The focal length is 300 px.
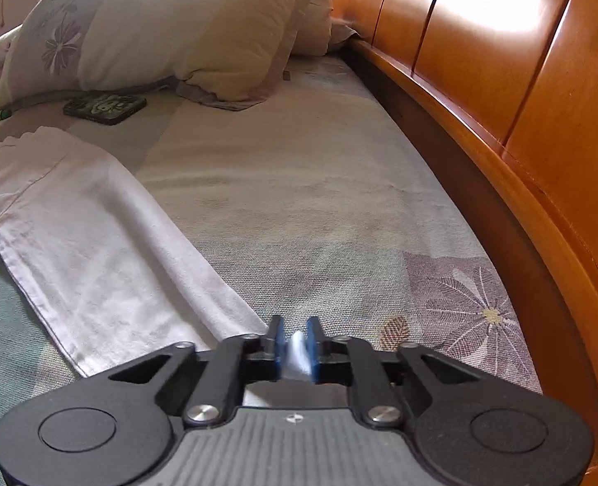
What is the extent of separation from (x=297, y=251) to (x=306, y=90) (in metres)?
0.371

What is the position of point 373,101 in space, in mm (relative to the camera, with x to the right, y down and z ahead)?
(129, -247, 487)

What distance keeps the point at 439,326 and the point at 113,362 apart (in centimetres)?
19.8

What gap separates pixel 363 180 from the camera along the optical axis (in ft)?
0.955

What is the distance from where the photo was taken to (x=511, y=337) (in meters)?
0.176

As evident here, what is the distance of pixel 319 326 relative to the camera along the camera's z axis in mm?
123

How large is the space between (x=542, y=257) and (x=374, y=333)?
134 mm

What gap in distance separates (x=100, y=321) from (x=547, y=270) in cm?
30.8

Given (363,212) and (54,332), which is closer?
(54,332)

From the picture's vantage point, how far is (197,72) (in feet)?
1.266

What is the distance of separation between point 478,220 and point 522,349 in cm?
14.1

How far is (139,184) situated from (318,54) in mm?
578

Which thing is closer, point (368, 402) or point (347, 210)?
point (368, 402)

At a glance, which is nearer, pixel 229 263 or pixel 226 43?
pixel 229 263

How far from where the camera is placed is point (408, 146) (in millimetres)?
380

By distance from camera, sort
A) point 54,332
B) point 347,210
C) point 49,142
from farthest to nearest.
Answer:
point 49,142
point 347,210
point 54,332

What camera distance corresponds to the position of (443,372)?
0.241ft

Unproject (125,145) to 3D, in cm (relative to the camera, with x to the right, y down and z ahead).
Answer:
(-20.3, -11.6, 30.7)

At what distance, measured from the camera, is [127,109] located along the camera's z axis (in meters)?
0.369

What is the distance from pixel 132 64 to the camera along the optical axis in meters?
0.375

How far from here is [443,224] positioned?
26.2 centimetres

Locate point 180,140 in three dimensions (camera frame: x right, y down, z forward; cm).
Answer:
(-13.3, -11.7, 31.7)

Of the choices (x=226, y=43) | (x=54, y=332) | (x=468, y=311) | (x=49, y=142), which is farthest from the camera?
(x=226, y=43)
